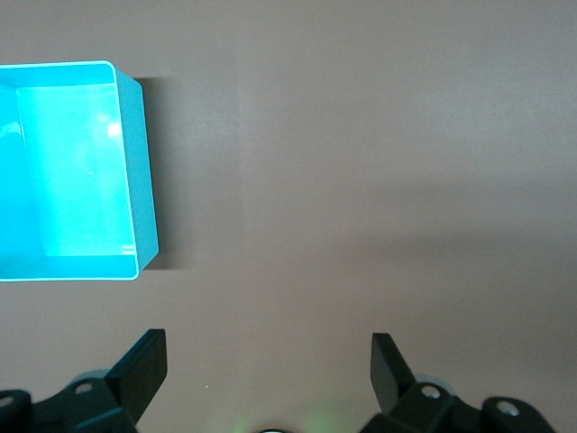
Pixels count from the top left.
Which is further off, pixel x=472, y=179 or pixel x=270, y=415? pixel x=270, y=415
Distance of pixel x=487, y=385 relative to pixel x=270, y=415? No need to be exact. 42 cm
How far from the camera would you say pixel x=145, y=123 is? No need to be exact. 59 cm
